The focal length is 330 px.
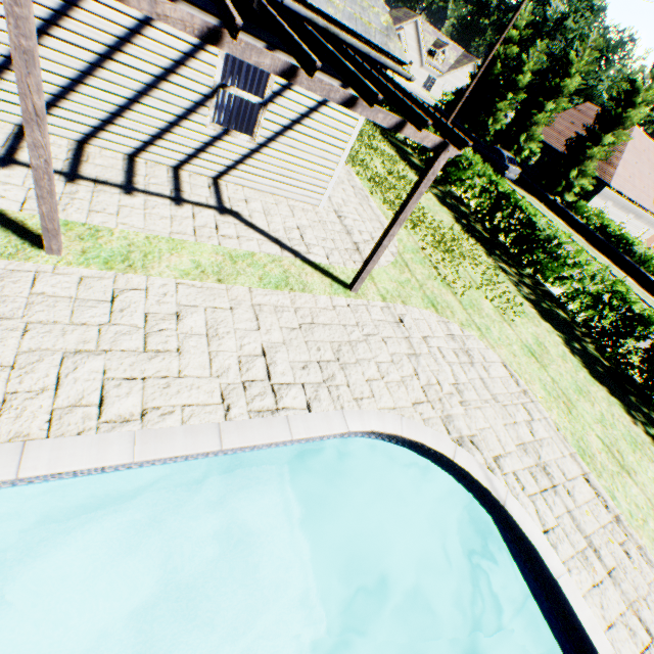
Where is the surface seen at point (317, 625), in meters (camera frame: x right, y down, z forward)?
(-0.16, 4.85, 5.30)

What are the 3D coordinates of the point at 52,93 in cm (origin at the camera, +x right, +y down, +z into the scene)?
(-456, -388, 543)

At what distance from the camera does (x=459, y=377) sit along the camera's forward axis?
6371 millimetres

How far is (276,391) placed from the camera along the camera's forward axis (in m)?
4.37

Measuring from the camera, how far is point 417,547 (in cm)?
621

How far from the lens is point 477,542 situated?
5.23 meters

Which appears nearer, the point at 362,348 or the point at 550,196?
the point at 362,348

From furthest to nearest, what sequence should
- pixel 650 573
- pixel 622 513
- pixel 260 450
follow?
pixel 622 513 → pixel 650 573 → pixel 260 450

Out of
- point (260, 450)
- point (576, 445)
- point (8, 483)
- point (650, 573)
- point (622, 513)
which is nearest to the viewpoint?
point (8, 483)

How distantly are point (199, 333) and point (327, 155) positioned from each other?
5473 mm

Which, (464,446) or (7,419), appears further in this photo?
(464,446)

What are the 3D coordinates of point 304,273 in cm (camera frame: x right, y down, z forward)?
(-45, -105, 642)

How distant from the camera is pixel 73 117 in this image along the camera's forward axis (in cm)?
574

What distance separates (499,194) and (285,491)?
45.0ft

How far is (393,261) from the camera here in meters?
8.49

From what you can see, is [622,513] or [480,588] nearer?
[480,588]

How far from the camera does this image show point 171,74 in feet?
18.6

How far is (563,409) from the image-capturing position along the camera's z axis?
7.30 m

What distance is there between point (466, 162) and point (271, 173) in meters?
12.3

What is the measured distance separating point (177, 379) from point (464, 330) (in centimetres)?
631

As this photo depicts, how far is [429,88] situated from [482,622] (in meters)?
75.9

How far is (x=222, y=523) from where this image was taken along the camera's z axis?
5.59 m

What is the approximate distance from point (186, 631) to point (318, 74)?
31.1 feet
